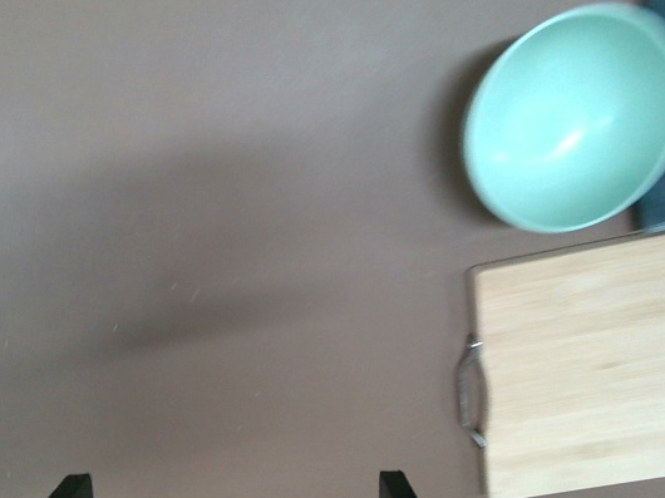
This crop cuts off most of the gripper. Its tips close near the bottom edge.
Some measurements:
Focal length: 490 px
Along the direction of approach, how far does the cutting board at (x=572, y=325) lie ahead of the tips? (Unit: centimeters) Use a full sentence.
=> Measured along the approach axis, the fingertips are short of the cutting board at (x=572, y=325) by 23.3 centimeters.
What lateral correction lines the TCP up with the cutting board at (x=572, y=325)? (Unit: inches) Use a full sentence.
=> The arm's lateral step to align the jaws with the cutting board at (x=572, y=325) is 10.3 inches right.
